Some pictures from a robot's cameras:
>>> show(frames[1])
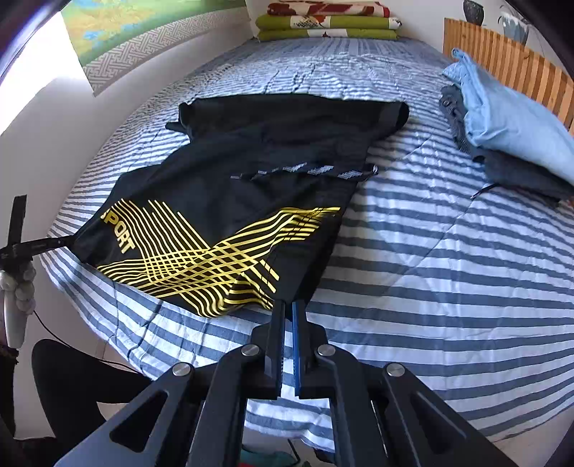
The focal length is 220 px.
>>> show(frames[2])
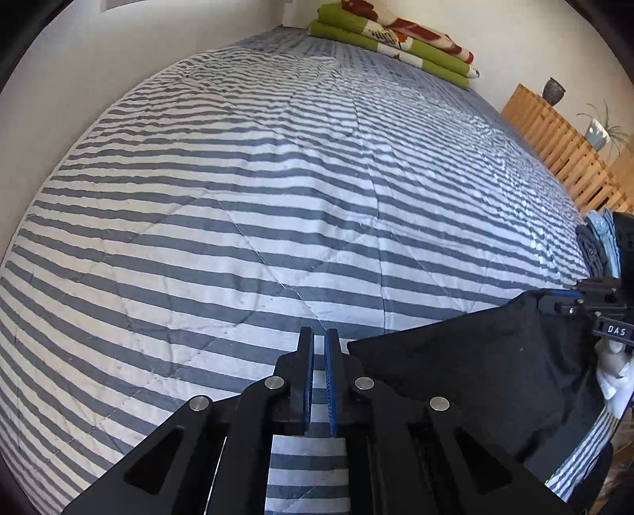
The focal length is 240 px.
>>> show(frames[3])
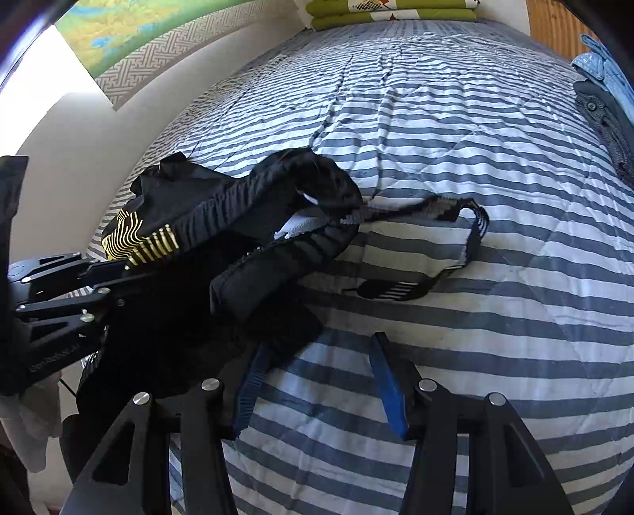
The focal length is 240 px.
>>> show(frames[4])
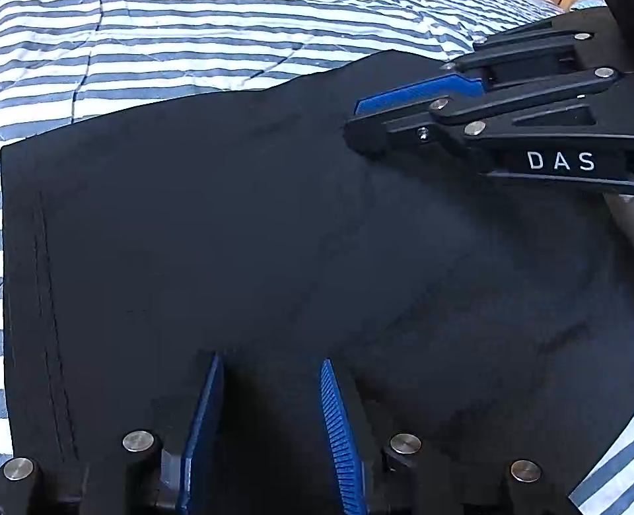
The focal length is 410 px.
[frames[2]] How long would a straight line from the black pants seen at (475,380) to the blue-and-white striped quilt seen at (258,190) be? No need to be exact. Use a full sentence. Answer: The blue-and-white striped quilt seen at (258,190) lies at a distance from the black pants seen at (475,380) of about 249 millimetres.
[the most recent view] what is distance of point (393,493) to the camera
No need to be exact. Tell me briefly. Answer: Point (393,493) sits 66 millimetres from the camera.
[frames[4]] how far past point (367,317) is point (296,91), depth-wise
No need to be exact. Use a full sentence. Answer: Taking point (367,317) as the reference, point (296,91) is farther away by 61 millimetres.
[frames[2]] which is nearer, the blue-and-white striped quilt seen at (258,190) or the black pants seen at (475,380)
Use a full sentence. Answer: Comparing how far the blue-and-white striped quilt seen at (258,190) and the black pants seen at (475,380) are from the camera, the nearer is the black pants.
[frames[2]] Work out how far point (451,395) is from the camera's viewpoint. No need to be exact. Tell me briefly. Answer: From the lens, point (451,395) is about 140 millimetres away.
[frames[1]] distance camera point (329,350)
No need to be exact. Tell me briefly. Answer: Point (329,350) sits 75 millimetres from the camera.
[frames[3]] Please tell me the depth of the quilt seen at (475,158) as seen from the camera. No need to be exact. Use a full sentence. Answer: Judging by eye, the quilt seen at (475,158) is 146 millimetres from the camera.
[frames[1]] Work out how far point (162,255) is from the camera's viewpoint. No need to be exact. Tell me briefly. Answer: Point (162,255) lies at roughly 213 millimetres from the camera.
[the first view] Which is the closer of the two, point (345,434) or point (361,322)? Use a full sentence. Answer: Of point (345,434) and point (361,322), the shallower in depth is point (345,434).
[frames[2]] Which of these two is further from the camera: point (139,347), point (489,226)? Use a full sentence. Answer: Looking at point (139,347) and point (489,226), the one further back is point (489,226).
